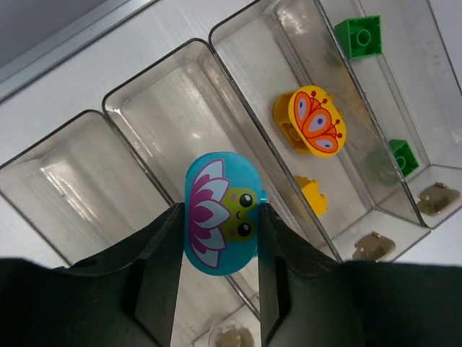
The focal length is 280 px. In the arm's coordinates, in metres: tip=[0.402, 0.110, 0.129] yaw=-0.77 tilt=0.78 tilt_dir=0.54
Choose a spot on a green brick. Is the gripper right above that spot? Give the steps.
Green brick: at (358, 34)
Where the gripper would land: (217, 210)
Offset right in the picture ~ 0.136 m
Offset up in the picture ~ 0.125 m
Picture right, in the arm's axes = (cos(yaw), sin(yaw)) = (cos(-0.77), sin(-0.77)) = (0.718, -0.696)
Picture up, in the arm's axes = (-sin(yaw), cos(yaw)) = (0.696, 0.718)
Move = offset right * picture right + offset up * picture up = 0.136 * (0.718, -0.696) + 0.125 * (0.696, 0.718) = (0.185, -0.005) m
Target = tip + move = (0.402, 0.110) + (0.185, -0.005) = (0.587, 0.105) m
Length of the move = sqrt(0.185**2 + (-0.005)**2) = 0.185 m
Lined up (within 0.02 m)? 0.185 >= 0.02, so no
